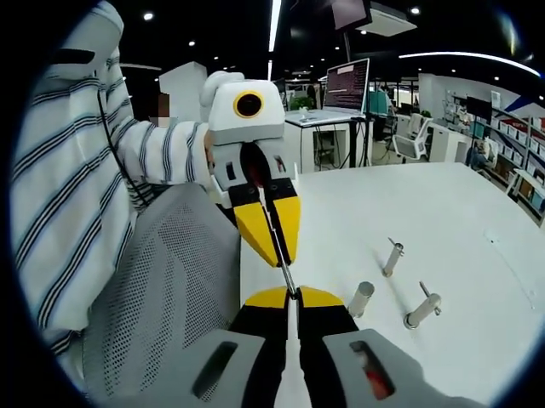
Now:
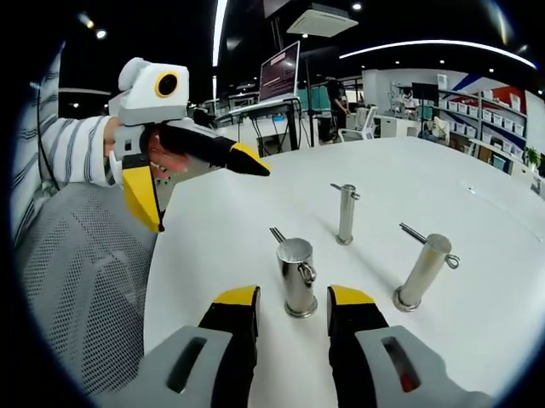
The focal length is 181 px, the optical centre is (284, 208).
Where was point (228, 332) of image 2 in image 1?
on the gripper
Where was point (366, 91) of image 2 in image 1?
[421, 94]
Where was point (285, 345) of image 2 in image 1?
hidden
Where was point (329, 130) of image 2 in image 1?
[383, 129]
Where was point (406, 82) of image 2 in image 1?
[461, 92]
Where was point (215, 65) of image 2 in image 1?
[271, 50]
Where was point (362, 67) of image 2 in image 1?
[419, 70]
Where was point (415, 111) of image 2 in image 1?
[467, 126]
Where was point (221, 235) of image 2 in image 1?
[301, 252]
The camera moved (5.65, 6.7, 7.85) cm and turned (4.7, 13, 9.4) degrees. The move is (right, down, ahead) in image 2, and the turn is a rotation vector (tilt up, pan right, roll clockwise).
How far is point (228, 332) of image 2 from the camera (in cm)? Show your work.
Same point in image 1: it moves with the camera, so can't triangulate
Estimated depth: about 6.1 cm
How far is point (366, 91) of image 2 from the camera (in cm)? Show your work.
Same point in image 1: (421, 94)
Lens distortion: too large to triangulate
Estimated depth: about 450.0 cm
